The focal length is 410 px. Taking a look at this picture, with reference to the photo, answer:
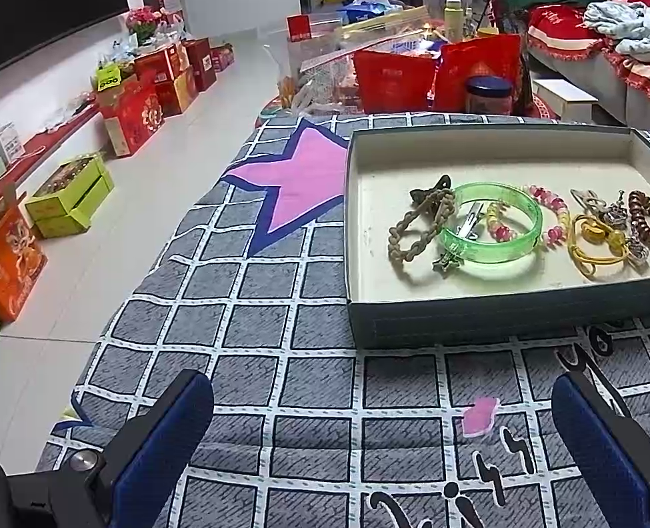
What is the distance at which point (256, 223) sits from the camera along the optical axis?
32.8 cm

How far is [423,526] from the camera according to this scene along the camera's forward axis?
0.146m

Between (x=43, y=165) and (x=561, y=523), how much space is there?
202.8cm

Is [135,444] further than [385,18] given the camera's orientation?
No

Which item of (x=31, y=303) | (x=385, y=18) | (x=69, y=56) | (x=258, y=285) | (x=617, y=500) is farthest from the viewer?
(x=69, y=56)

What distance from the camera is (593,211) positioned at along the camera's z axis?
0.878 feet

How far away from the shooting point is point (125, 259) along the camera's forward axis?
4.260ft

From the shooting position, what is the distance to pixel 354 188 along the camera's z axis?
31.4cm

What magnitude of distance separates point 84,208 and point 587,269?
176.7 centimetres

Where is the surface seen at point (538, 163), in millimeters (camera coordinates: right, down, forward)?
(196, -94, 337)

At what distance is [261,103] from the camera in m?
2.245

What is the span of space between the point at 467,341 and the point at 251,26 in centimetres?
485.0

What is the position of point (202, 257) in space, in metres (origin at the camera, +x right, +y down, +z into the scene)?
(-0.095, -0.005, 0.308)

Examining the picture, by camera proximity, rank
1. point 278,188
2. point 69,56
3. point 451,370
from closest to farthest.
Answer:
point 451,370
point 278,188
point 69,56

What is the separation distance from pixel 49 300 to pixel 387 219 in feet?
4.464

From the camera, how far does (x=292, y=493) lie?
6.57 inches

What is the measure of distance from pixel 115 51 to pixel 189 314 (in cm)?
277.7

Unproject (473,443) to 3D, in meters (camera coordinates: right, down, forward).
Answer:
(0.067, 0.085, 0.170)

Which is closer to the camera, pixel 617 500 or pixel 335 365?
pixel 617 500

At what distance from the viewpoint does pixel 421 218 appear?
11.78 inches

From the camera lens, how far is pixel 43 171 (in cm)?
151.2

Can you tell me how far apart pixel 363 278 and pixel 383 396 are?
8.7 centimetres

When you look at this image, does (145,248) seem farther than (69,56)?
No
